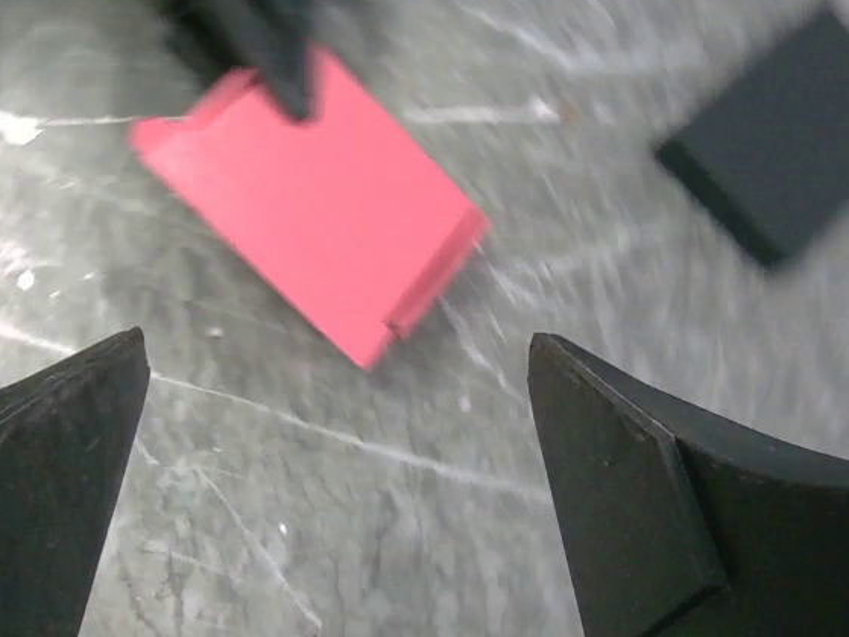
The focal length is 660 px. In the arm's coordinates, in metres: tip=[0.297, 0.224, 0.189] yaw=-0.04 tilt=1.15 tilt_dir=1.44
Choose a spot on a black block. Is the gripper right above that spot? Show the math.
Black block: at (778, 154)
Spot straight below the gripper: (281, 405)
Gap right in the image ≈ 0.278 m
Gap up in the image ≈ 0.142 m
Image right, in the arm's axes = (cos(yaw), sin(yaw)) = (cos(-0.04), sin(-0.04)) = (0.999, -0.040)
Image up, in the arm's axes = (-sin(yaw), cos(yaw)) = (0.040, 0.999)
Move = gap right × image right + gap up × image up = 0.278 × (0.999, -0.040) + 0.142 × (0.040, 0.999) = (0.283, 0.131) m
New position = tip + move = (0.297, 0.224) + (0.283, 0.131) = (0.580, 0.355) m
Distance to move = √(0.283² + 0.131²) = 0.312 m
Lined up (within 0.02 m)? 0.312 ≥ 0.02, so no
